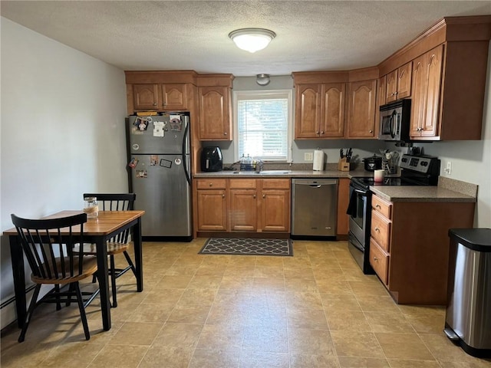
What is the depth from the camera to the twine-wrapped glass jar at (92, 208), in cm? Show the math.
Edges: (91, 197), (91, 218)
True size across the view ≈ 18.0 cm
Size in pixels = 218 - 197 = 21 px
Focal length ≈ 330 px
Distance = focal length × true size / size in pixels = 330 × 18.0 / 21 = 282.9 cm
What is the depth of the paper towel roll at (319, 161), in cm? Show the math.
Edges: (319, 149), (317, 171)
True size across the view ≈ 30.7 cm
Size in pixels = √((319 - 317)² + (171 - 149)²) = 22 px
Distance = focal length × true size / size in pixels = 330 × 30.7 / 22 = 460.5 cm
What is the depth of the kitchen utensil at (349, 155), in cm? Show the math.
Edges: (350, 147), (347, 161)
True size across the view ≈ 20.9 cm
Size in pixels = √((350 - 347)² + (161 - 147)²) = 14 px
Distance = focal length × true size / size in pixels = 330 × 20.9 / 14 = 492.6 cm
